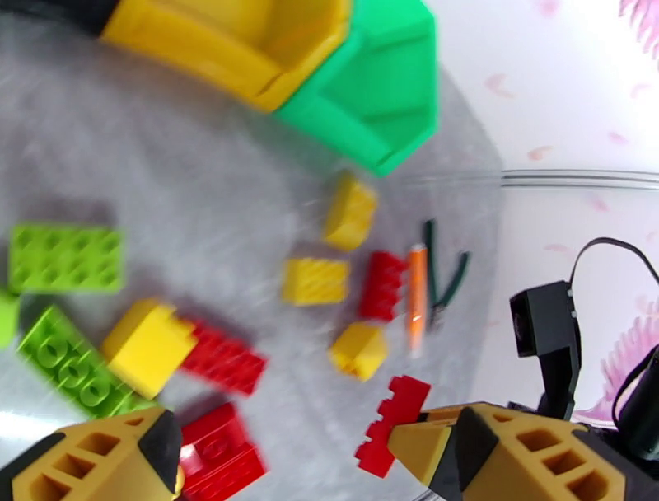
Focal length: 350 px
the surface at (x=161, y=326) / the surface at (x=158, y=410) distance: 84 mm
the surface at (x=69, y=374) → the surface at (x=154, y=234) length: 95 mm
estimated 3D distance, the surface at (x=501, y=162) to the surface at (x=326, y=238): 583 mm
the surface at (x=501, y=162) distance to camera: 662 mm
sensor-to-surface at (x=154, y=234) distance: 184 mm
